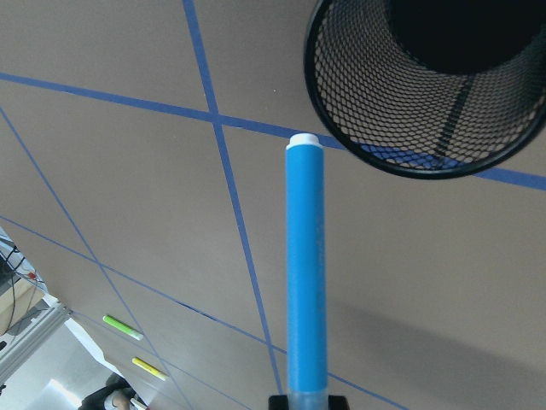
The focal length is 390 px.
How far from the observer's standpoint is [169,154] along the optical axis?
422 millimetres

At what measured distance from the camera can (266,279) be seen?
1.608 ft

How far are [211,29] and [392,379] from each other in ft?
1.47

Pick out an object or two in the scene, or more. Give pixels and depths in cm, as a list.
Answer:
- blue pen (304, 274): 14.2 cm

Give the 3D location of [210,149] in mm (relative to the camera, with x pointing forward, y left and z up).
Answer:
(382, 61, 53)

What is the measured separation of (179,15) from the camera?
0.30 m

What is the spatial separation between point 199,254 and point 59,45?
0.29 metres

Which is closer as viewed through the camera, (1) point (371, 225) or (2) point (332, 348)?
(1) point (371, 225)

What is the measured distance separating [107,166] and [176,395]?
101.3cm

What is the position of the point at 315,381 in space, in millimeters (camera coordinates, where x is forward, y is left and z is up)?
(141, -15, -64)

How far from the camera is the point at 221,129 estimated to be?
0.36 metres

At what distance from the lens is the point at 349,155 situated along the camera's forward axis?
0.30m

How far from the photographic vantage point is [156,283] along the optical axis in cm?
69.6

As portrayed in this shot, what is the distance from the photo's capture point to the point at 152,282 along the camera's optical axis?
702 mm

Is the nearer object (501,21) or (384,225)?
(501,21)

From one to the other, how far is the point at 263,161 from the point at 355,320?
21.9cm

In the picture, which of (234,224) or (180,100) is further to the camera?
(234,224)

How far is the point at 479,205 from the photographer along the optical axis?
27.4cm
